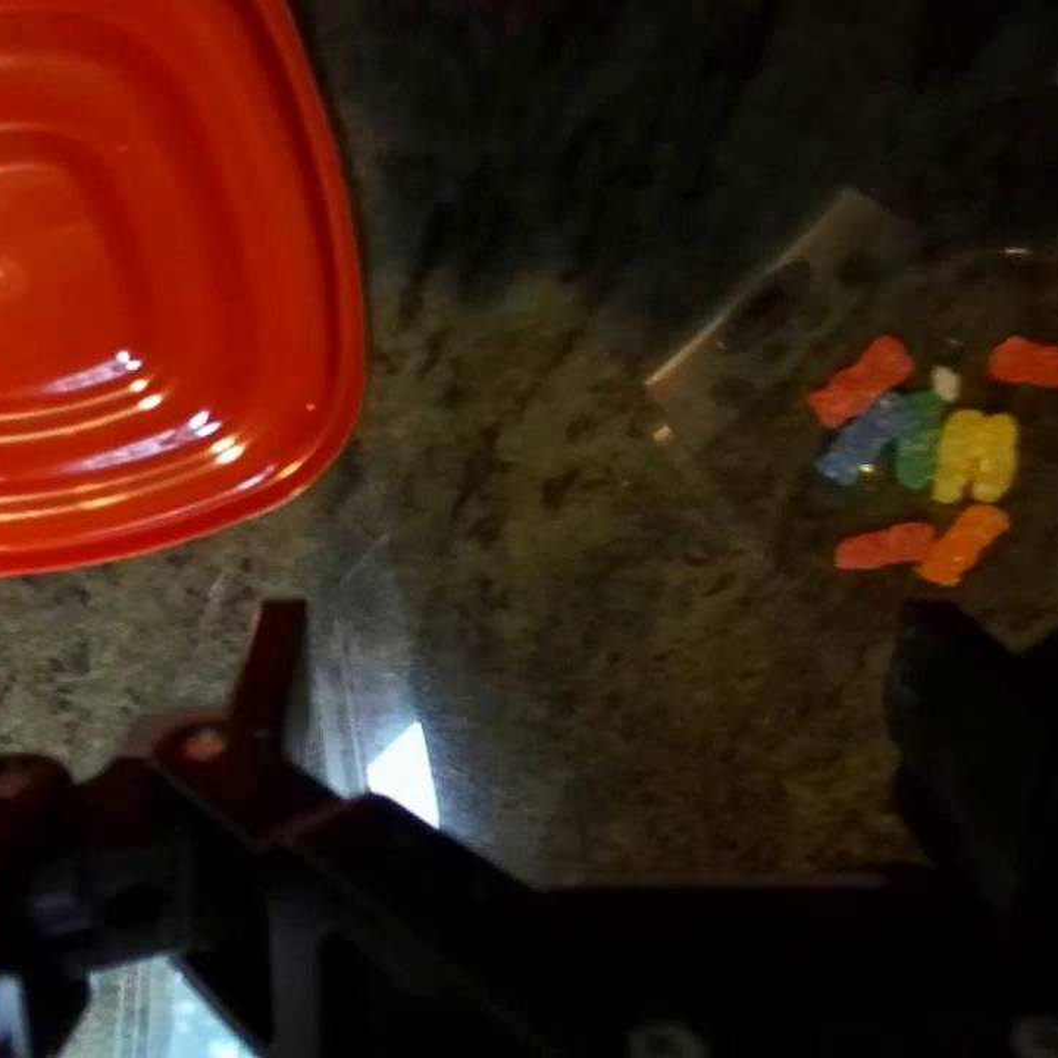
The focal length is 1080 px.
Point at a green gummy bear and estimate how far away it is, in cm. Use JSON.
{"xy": [919, 435], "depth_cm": 30.7}
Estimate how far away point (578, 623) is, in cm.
33.5
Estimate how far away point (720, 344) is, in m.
0.287
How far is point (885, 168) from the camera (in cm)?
26.6
